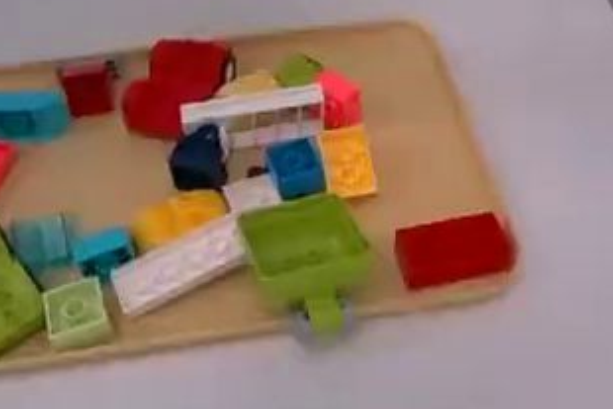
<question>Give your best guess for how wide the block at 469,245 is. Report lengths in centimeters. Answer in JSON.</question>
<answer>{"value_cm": 3.6}</answer>
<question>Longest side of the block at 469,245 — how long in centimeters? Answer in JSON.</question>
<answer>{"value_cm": 6.8}</answer>
